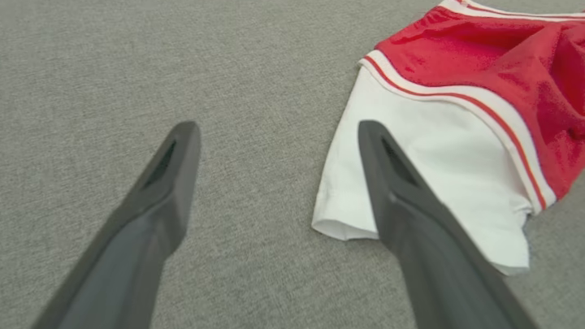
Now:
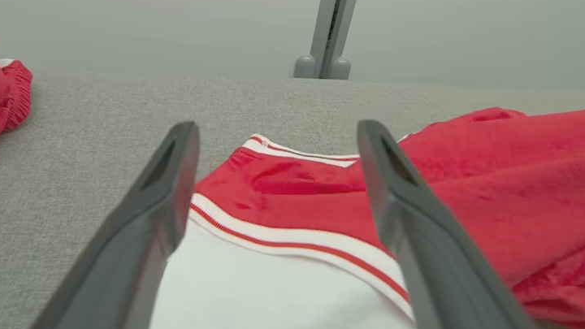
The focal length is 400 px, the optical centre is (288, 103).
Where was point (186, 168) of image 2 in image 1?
on the gripper
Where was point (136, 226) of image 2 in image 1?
on the gripper
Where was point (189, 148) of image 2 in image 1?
on the gripper
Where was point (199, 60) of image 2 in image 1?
out of view
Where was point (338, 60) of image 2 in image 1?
out of view
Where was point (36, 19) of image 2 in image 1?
out of view
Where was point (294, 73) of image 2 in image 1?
out of view
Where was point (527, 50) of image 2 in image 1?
out of view
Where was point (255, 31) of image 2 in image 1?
out of view
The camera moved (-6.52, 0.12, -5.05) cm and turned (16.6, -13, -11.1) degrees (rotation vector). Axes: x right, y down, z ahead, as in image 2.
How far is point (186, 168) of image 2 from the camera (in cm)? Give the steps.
Same point in image 1: it moves with the camera, so can't triangulate
Depth ≈ 9.2 cm
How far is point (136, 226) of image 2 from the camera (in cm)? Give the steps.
Same point in image 1: it moves with the camera, so can't triangulate
Depth ≈ 7.3 cm
